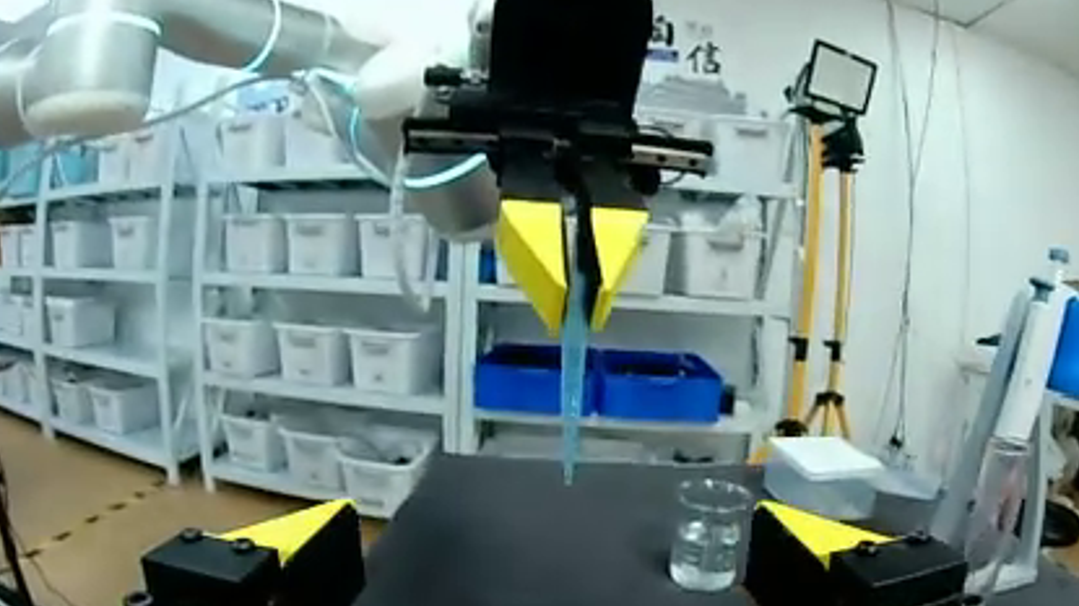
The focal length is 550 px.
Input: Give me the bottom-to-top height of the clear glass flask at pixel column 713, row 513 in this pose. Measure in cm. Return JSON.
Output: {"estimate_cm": 8.1}
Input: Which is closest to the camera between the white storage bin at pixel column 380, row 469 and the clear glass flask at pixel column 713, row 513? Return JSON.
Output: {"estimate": "clear glass flask"}
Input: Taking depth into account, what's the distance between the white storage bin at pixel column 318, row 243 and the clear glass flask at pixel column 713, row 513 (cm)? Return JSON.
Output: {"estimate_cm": 191.7}
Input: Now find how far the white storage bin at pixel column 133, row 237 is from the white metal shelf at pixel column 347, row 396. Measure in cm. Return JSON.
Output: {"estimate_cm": 130.8}
